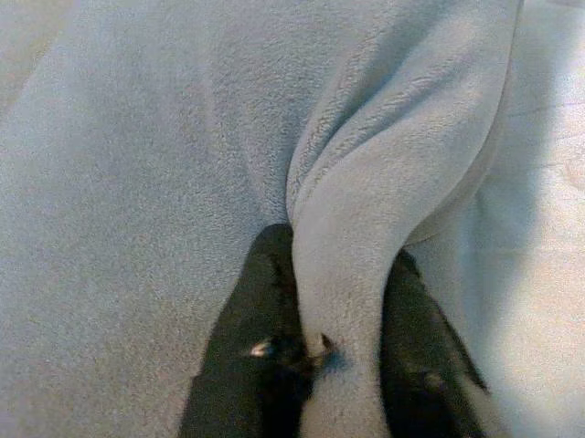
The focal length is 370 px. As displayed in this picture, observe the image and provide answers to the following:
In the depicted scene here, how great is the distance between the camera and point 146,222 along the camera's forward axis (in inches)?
3.91

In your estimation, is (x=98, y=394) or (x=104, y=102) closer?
(x=98, y=394)

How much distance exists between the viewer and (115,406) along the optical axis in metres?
0.080

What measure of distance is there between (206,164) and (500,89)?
76 millimetres

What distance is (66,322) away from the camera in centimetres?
8.7

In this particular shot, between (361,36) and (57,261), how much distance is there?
0.093 m

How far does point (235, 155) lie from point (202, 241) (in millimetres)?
24

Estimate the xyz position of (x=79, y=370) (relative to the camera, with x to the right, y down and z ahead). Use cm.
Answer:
(-4.6, 3.4, 8.2)

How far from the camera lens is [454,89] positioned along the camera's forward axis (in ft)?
0.273

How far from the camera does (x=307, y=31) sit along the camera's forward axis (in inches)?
3.62

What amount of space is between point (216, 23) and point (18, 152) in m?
0.069

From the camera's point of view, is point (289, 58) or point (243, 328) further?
point (289, 58)

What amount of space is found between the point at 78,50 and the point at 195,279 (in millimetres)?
84

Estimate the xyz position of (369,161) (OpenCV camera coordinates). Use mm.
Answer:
(16, -11, 76)

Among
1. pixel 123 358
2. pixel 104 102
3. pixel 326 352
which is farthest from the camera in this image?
pixel 104 102

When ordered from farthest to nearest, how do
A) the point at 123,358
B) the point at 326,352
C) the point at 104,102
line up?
the point at 104,102 → the point at 123,358 → the point at 326,352

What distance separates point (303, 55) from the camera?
9.2cm

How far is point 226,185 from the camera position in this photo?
10.1cm

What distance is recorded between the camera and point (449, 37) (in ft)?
0.283

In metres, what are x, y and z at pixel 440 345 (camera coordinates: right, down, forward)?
(0.023, 0.019, 0.057)

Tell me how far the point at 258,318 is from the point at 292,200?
37 millimetres

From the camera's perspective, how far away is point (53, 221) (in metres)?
0.099

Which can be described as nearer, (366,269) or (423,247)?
(366,269)
